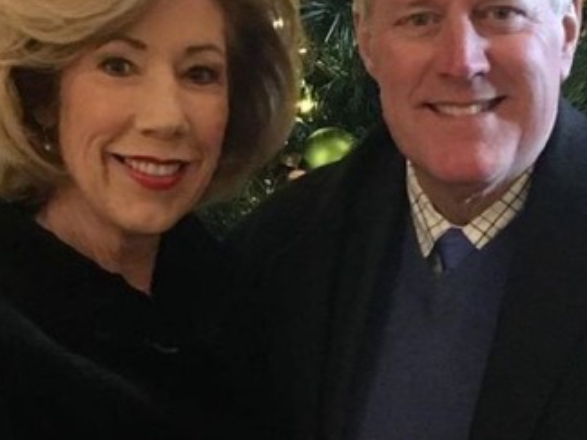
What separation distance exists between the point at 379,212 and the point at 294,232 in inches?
5.9

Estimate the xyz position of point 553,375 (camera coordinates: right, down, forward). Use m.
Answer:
(0.25, 0.15, 1.13)

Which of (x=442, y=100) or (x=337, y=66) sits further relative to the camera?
(x=337, y=66)

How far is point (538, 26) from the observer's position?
1192 mm

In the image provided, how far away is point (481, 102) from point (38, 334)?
1.65 feet

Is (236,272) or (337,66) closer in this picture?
(236,272)

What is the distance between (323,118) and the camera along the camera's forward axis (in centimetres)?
181

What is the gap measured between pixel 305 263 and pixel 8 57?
1.41 feet

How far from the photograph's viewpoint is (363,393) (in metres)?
1.28

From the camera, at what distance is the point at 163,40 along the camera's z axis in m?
1.24

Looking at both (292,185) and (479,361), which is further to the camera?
(292,185)

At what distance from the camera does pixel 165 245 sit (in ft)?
4.55

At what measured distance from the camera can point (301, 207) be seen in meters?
1.49

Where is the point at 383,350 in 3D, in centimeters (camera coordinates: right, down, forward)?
(10, 14, 128)

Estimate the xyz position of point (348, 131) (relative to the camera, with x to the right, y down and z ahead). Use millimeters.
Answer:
(87, -139, 1814)

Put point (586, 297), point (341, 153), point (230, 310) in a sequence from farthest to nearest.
point (341, 153), point (230, 310), point (586, 297)

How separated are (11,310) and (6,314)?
0.01 meters

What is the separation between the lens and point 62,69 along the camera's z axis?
124cm

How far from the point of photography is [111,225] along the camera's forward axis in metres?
1.29

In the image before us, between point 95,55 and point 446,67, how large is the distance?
0.37 metres

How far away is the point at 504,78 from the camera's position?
119cm

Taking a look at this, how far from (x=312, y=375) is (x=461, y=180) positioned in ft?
0.95

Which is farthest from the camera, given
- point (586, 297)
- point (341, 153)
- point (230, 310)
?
point (341, 153)
